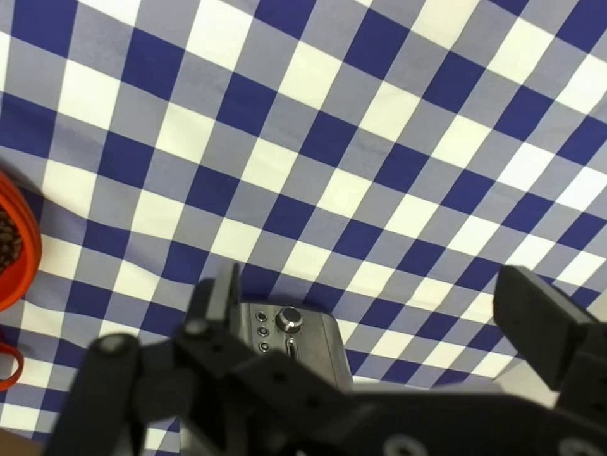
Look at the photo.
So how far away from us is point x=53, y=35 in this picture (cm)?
33.6 centimetres
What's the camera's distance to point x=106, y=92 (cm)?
36.4 centimetres
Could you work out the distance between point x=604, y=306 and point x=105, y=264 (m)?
0.596 metres
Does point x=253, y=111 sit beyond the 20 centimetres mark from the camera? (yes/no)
Yes
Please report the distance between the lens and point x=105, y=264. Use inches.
17.7 inches
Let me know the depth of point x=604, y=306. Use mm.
603 millimetres
